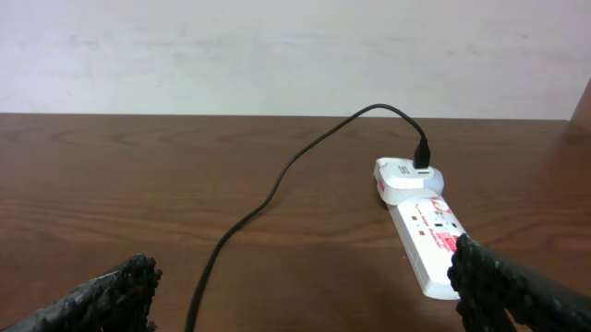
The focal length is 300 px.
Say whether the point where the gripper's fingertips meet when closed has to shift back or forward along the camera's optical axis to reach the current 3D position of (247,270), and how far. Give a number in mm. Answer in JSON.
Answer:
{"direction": "forward", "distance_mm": 197}

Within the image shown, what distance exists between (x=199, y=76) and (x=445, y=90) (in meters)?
0.479

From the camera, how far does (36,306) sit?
25.9 cm

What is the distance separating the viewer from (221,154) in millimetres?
483

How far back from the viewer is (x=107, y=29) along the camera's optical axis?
1.753 feet

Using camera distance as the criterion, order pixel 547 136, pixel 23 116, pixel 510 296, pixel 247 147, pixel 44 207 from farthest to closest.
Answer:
pixel 23 116, pixel 547 136, pixel 247 147, pixel 44 207, pixel 510 296

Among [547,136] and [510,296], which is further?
[547,136]

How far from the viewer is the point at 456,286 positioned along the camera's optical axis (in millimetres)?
92

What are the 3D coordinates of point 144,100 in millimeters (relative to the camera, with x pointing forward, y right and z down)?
(602, -299, -128)

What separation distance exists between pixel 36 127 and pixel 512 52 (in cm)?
90.3

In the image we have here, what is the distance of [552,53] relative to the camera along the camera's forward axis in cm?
54.6

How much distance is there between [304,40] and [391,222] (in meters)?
0.362

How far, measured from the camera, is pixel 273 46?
1.792 feet

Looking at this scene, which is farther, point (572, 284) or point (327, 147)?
point (327, 147)

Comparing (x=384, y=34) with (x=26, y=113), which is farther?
(x=26, y=113)

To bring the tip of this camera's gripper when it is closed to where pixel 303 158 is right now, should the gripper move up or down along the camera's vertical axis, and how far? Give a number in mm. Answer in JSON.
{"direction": "up", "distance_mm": 45}

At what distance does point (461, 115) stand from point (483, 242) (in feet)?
1.212

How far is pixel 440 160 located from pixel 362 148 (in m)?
0.123

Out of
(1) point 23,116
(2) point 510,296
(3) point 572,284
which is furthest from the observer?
(1) point 23,116

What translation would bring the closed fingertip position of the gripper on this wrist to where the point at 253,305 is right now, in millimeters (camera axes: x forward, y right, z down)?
(166, -34, 89)

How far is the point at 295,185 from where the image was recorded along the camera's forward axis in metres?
0.412

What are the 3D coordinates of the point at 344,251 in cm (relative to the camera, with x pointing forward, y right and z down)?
(31.3, 5.5, 9.1)

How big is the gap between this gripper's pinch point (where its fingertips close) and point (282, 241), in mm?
236

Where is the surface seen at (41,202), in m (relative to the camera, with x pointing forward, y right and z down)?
(0.379, -0.321, 0.048)

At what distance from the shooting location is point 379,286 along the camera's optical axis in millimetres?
278

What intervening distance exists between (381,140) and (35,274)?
1.621 ft

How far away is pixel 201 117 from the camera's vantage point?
23.82 inches
